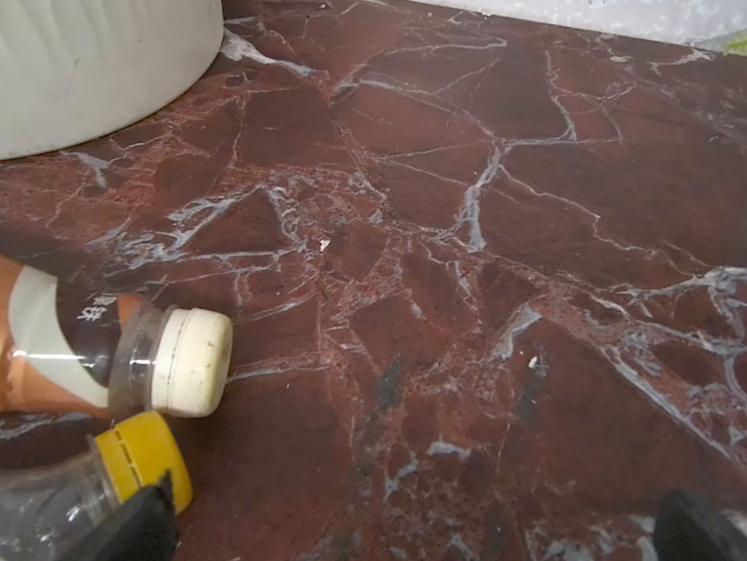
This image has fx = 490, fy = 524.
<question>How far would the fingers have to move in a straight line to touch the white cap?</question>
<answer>0.09 m</answer>
